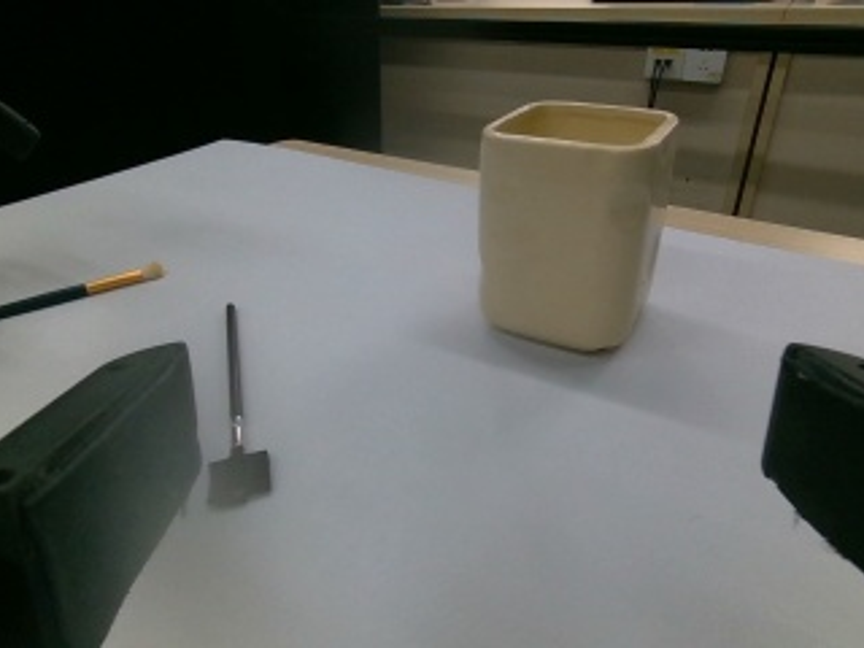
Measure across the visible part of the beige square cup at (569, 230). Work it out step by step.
Real size ≈ 13.2 cm
Endpoints: (559, 342), (581, 103)
Apparent size = √((581 - 559)² + (342 - 103)²) = 240 px
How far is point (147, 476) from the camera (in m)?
0.07
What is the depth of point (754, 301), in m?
0.35
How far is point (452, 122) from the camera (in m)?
1.74
